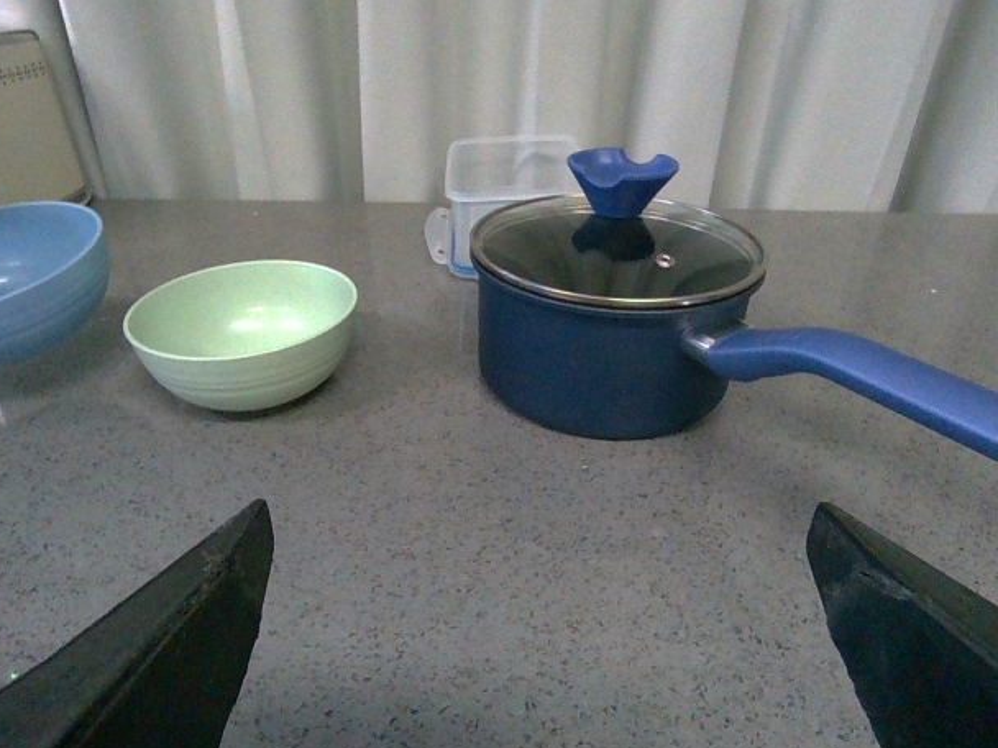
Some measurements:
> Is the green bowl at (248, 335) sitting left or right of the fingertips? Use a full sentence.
Relative to my fingers, the green bowl is on my left.
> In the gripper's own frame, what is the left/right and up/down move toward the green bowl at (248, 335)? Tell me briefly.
Move the gripper 6.4 inches left and 5.1 inches down.
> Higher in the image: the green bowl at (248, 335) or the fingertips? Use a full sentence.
The green bowl at (248, 335) is higher in the image.
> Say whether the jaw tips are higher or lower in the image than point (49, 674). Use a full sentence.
The jaw tips are higher in the image.
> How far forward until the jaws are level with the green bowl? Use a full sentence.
The green bowl lies ahead of the gripper tips, along the gripper axis, by 12.6 inches.
